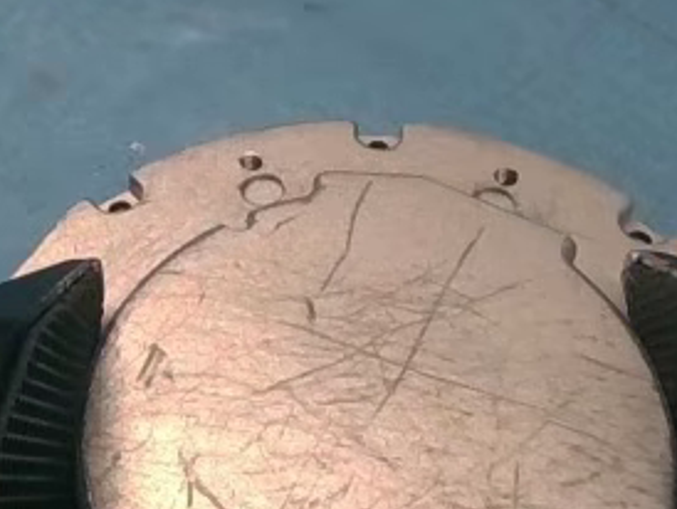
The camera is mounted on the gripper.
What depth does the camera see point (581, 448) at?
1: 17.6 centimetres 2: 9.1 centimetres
2
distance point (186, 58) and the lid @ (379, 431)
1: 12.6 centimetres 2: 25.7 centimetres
1
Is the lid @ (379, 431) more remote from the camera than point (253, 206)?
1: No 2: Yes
1
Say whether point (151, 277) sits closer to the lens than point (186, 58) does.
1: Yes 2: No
1
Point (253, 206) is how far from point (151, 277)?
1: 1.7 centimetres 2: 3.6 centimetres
1
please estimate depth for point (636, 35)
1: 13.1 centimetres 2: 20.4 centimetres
2
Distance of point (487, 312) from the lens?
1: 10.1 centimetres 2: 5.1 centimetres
1
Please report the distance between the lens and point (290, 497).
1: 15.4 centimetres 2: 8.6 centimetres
2
